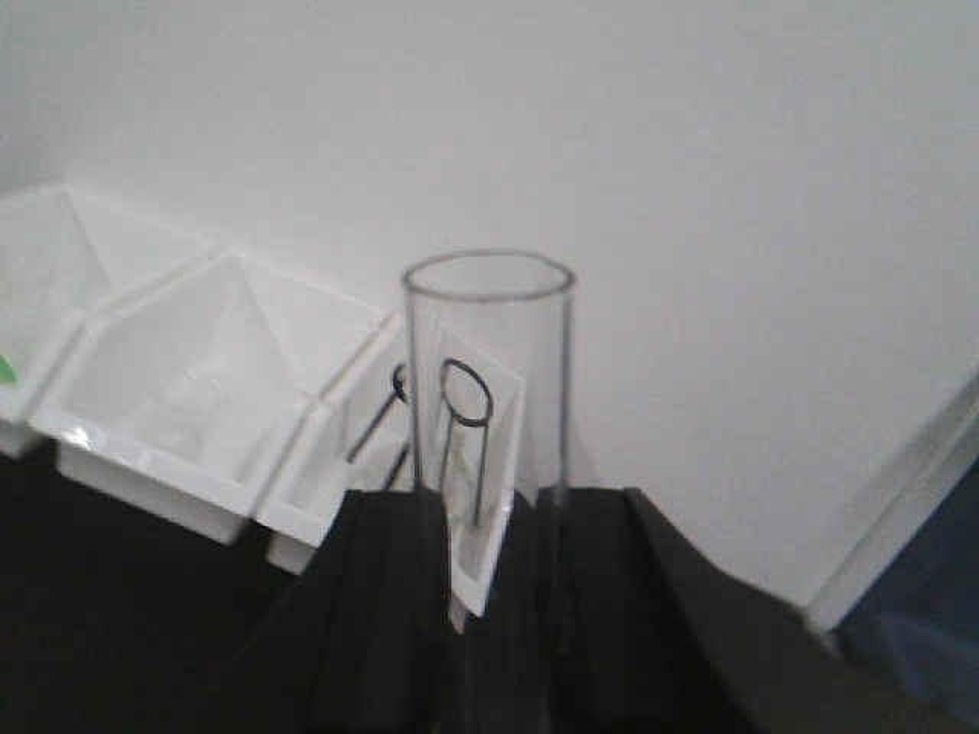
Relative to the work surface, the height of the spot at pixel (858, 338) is 21.2 centimetres.
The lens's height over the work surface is 41.4 centimetres.
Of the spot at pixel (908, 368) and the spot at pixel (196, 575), the spot at pixel (908, 368) is higher.
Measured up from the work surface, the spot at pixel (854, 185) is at 31.8 centimetres.
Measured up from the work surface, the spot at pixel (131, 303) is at 10.6 centimetres.
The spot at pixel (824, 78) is 37.8 centimetres above the work surface.
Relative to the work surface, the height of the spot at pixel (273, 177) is 17.0 centimetres.
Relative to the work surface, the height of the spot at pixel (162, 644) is 0.0 centimetres.
